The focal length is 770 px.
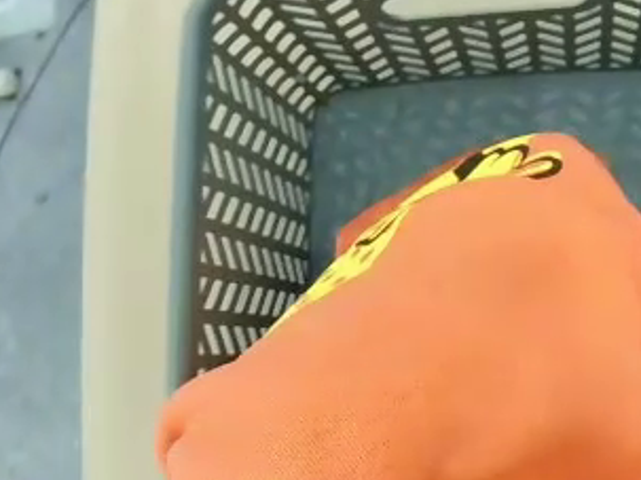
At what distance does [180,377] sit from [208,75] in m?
0.12

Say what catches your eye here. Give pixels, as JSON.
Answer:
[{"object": "orange-red T-shirt", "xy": [491, 337]}]

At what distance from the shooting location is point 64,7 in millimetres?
1549

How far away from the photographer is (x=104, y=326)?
16.74 inches

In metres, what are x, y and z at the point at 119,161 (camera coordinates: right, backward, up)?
(-0.117, -0.436, 0.046)

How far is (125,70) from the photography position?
17.44 inches

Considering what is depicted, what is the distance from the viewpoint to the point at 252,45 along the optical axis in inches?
12.55

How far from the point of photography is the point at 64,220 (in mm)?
1470

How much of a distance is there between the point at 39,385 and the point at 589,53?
1350 millimetres

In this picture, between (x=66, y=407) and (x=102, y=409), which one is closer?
(x=102, y=409)

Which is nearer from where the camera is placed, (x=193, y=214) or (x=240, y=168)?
(x=193, y=214)

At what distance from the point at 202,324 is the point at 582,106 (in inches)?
8.12

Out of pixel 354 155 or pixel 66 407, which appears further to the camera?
pixel 66 407

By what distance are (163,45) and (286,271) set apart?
0.554 ft

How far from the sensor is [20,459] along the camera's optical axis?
1432mm

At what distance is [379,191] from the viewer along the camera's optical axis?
37.9 cm

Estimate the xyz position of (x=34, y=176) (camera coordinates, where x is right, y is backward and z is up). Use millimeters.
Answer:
(-589, -1512, 134)

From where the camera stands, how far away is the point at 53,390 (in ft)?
4.67
